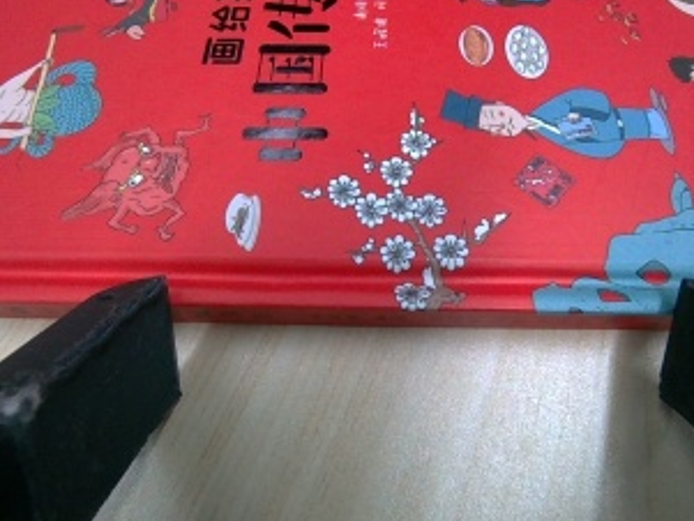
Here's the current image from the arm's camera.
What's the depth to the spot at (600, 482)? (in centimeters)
The spot at (600, 482) sits about 8.4 cm away.
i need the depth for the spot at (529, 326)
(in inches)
Its depth is about 3.6 in.
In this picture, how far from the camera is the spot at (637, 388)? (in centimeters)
9.1 cm from the camera.
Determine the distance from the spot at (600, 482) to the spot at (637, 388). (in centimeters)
Looks like 1.9 cm.
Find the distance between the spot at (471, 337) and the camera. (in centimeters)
Roughly 9.5 cm from the viewpoint.
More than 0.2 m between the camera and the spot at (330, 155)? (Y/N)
N.
